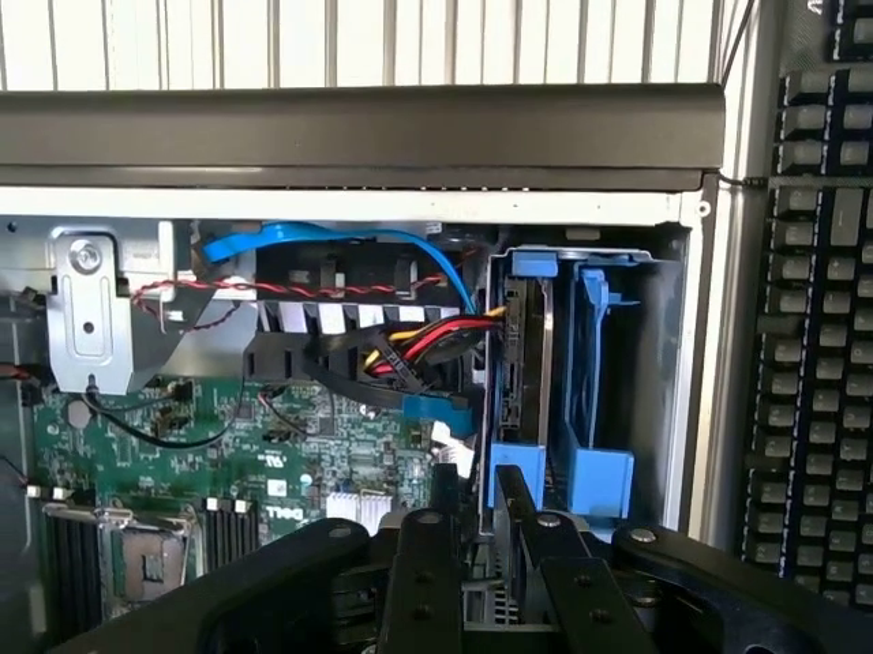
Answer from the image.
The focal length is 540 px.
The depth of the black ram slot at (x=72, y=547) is 40 centimetres.
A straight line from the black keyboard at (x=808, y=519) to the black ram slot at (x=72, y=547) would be 50 centimetres long.
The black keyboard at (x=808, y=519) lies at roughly 32 centimetres from the camera.
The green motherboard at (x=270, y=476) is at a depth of 38 centimetres.
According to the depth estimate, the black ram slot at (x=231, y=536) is 38 centimetres from the camera.
